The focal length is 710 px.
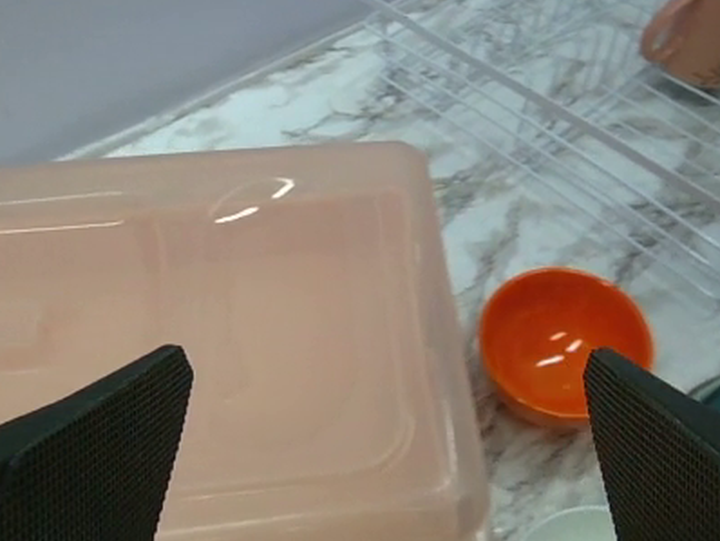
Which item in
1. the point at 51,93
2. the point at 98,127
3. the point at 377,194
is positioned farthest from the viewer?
the point at 98,127

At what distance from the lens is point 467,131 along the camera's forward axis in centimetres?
64.7

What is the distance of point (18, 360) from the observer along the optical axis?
0.275m

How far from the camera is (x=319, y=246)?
299 mm

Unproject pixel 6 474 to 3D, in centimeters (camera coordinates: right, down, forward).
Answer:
(-4.2, 2.5, 8.8)

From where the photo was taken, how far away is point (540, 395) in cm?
45.1

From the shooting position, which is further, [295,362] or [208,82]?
[208,82]

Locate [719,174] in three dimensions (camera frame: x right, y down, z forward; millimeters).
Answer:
(315, -84, 598)

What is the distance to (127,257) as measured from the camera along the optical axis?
0.301 meters

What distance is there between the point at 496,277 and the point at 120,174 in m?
0.309

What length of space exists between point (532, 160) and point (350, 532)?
1.501ft

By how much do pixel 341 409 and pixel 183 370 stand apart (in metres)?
0.108

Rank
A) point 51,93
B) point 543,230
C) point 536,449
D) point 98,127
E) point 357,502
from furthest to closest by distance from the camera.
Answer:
1. point 98,127
2. point 51,93
3. point 543,230
4. point 536,449
5. point 357,502

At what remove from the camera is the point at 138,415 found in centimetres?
12.6

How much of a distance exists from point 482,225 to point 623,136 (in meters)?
0.174

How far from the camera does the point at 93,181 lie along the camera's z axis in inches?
12.75

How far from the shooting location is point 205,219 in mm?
309

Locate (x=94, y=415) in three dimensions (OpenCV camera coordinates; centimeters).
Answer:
(-4.0, 2.2, 11.0)

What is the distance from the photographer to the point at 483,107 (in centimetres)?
66.6

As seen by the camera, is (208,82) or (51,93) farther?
(208,82)

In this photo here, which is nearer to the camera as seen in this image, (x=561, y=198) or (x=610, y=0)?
(x=561, y=198)

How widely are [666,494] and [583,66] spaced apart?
0.669m

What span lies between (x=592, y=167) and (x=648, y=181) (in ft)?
0.163
